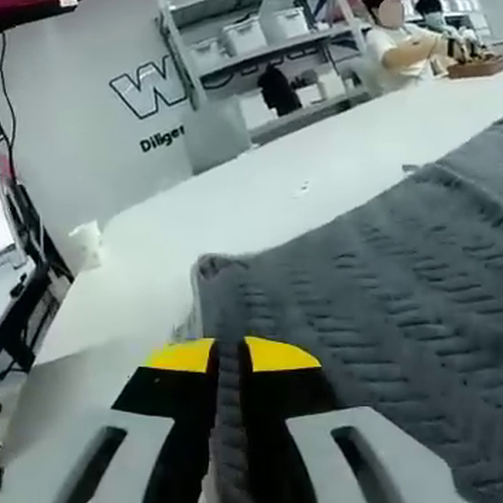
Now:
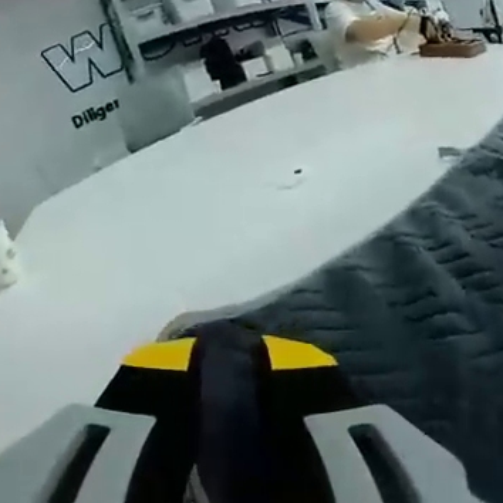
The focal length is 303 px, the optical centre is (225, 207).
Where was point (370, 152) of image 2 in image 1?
[355, 172]
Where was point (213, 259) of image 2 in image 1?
[237, 238]
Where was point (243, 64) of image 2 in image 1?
[298, 92]
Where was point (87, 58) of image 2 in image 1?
[152, 88]
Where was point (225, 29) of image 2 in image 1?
[279, 58]
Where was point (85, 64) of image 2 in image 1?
[151, 93]
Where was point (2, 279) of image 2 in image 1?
[91, 261]
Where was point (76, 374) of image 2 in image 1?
[147, 297]
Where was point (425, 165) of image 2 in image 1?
[386, 178]
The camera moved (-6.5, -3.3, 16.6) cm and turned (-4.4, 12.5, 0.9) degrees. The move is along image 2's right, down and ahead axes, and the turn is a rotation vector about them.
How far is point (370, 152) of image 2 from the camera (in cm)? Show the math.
Match in image 1: (355, 172)
Lens distortion: too large to triangulate
Depth ≈ 33.0 cm
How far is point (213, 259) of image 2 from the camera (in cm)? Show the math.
Match in image 1: (237, 238)
Lens distortion: small
Corrected for the turn = (237, 238) rotated by (4.4, -12.5, -0.9) degrees = (171, 215)
Shift in y = 215 − 259 = -44 px
Pixels from centre = 215 − 207 = 8 px
Depth = (focal length × move down − pixels from centre × move ahead) / shift = (303 × (-3.3) − 8 × 16.6) / (-44) = (-999.9 − 132.8) / (-44) = -1132.7 / (-44) = 25.7 cm
